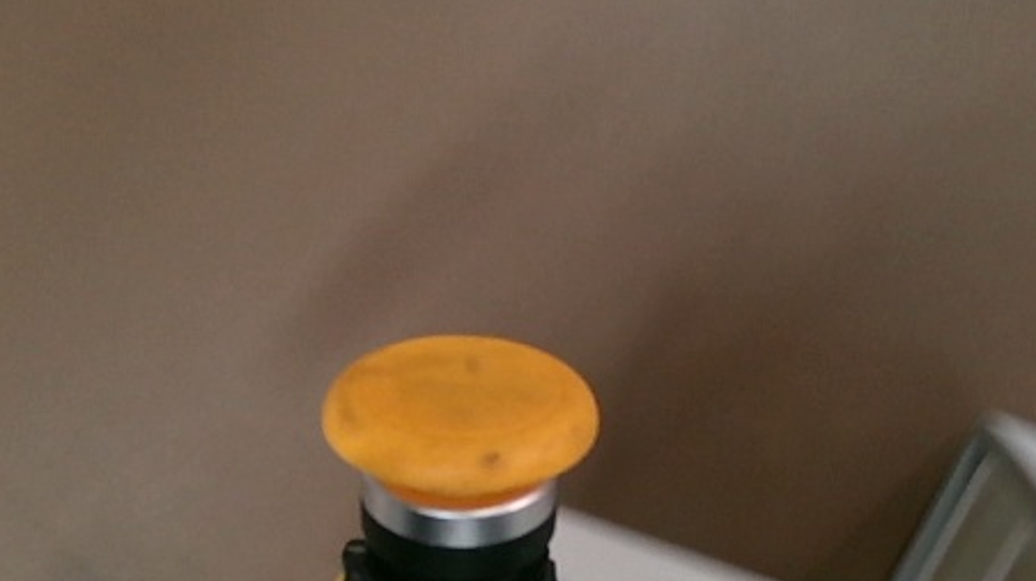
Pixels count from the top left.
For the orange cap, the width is 4 cm.
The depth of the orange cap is 13 cm.
